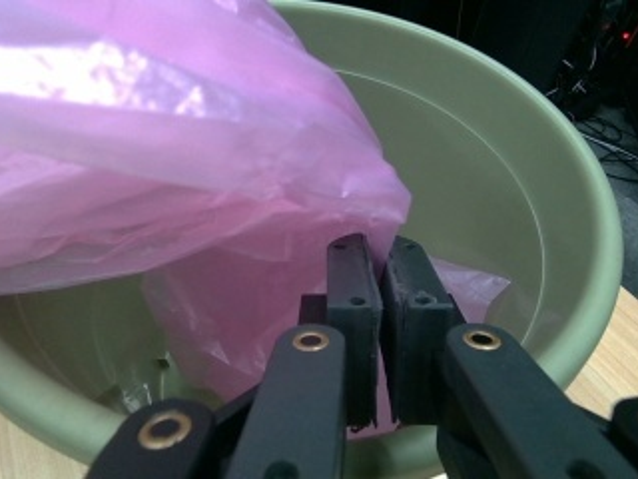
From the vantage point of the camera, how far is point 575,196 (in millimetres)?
154

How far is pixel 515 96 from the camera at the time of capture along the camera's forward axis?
0.186 metres

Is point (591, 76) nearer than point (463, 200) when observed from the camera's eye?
No

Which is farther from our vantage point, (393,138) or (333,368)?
(393,138)

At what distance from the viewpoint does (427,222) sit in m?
0.244

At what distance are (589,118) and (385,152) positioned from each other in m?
1.835

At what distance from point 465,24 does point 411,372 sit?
145.1 centimetres

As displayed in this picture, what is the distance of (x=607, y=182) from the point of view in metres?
0.148

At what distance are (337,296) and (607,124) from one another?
6.657ft

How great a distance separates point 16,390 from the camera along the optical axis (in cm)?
8.1

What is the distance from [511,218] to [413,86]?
0.276ft

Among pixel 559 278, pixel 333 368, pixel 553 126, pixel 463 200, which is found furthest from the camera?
pixel 463 200

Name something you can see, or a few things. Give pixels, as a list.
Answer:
- pink plastic bag [162,150]

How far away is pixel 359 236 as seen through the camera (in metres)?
0.102

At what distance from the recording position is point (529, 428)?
49 millimetres

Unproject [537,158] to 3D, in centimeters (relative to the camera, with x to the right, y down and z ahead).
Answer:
(9.2, -3.4, 17.7)

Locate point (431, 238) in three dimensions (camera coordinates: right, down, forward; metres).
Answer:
(0.065, -0.001, 0.245)

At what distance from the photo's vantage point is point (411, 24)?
0.211m
